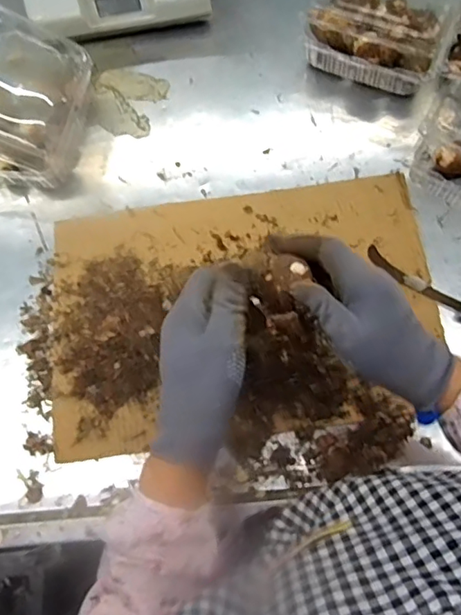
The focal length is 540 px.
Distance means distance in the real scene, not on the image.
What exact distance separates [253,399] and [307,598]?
282 millimetres

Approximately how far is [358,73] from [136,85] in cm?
28.2

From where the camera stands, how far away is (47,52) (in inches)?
23.13

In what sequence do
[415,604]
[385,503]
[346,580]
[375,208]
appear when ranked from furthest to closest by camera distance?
[375,208], [385,503], [346,580], [415,604]

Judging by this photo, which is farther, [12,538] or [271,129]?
[271,129]

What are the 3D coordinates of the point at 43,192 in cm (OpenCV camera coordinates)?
(-22.9, -14.1, 65.6)

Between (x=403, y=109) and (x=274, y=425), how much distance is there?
43.0 centimetres

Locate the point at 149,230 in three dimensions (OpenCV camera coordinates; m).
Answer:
(-0.093, -0.088, 0.615)

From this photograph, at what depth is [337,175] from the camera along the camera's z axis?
631 millimetres

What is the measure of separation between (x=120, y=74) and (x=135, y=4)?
9.1 centimetres

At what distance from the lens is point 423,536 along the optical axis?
0.960ft

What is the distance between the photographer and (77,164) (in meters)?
0.665

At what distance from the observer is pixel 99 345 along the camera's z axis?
577 mm

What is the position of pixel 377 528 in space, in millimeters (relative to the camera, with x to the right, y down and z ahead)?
(84, 124, 318)

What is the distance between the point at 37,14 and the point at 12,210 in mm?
249

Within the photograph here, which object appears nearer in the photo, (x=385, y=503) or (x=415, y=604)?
(x=415, y=604)

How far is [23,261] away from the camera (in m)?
0.622

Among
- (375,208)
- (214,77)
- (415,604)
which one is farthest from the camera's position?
(214,77)

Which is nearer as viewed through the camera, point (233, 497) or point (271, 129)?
point (233, 497)

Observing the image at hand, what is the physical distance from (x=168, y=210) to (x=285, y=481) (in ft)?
1.039

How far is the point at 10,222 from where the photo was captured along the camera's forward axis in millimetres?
642

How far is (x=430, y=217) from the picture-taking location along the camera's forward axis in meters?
0.603

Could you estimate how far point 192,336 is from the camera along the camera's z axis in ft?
1.236
